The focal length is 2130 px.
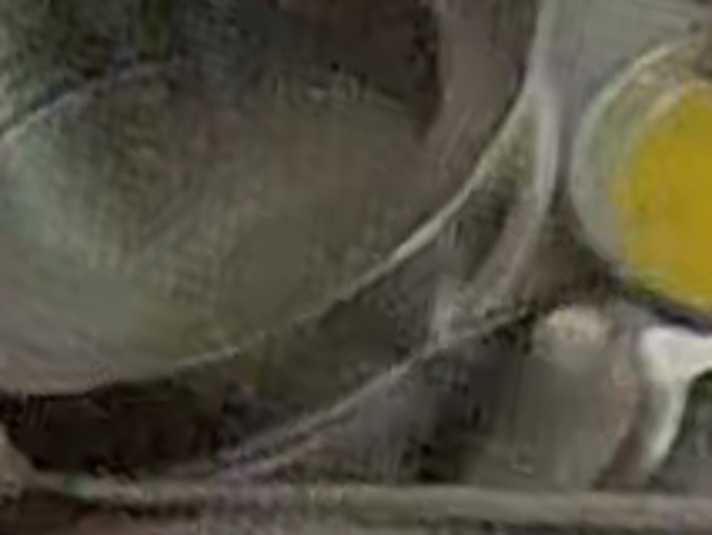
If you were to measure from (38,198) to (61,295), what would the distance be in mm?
40

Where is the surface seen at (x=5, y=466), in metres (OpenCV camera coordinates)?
(-0.104, 0.060, 0.661)

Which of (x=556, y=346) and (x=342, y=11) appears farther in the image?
(x=342, y=11)

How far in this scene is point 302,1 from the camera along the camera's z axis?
872 millimetres

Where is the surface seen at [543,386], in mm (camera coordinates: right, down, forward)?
(64, 41, 731)

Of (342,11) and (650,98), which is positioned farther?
(342,11)

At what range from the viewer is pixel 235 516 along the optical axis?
0.652 metres

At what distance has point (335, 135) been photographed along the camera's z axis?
0.892 meters

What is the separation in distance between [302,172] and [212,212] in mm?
40

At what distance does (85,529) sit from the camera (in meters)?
0.635

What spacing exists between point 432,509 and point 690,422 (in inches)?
4.66

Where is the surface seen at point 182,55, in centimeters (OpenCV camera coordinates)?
(-6.9, -8.6, 87.2)

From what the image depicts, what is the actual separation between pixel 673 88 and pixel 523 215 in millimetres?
85

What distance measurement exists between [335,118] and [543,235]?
18.1 centimetres

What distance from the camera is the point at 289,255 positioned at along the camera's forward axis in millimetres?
895

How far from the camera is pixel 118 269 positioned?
88.2 cm

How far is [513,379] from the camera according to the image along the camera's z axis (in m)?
0.735

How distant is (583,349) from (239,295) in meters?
0.217

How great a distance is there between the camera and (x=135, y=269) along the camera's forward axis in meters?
0.886

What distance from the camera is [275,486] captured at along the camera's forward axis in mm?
671
